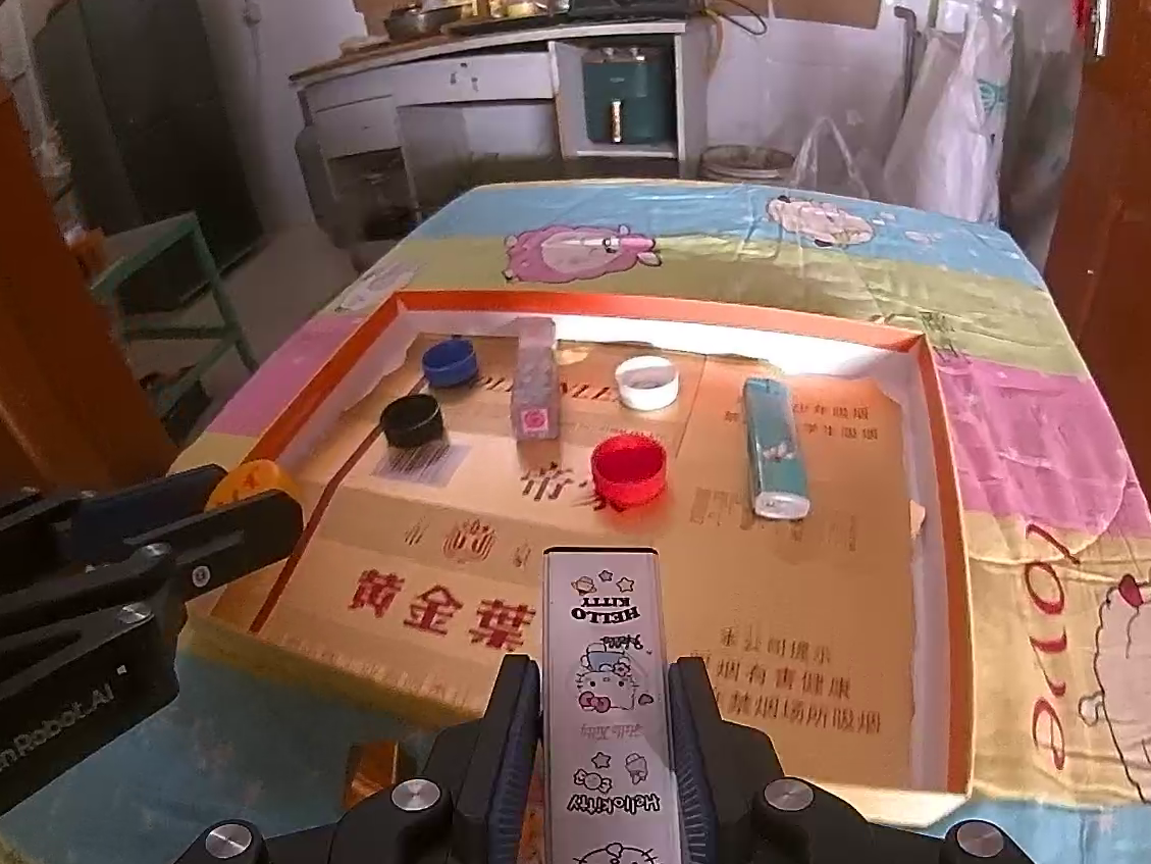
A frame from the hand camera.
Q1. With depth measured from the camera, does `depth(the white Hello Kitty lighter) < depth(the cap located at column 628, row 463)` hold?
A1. Yes.

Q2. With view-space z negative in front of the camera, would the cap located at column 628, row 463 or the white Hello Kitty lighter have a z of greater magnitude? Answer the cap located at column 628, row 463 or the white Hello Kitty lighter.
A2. The cap.

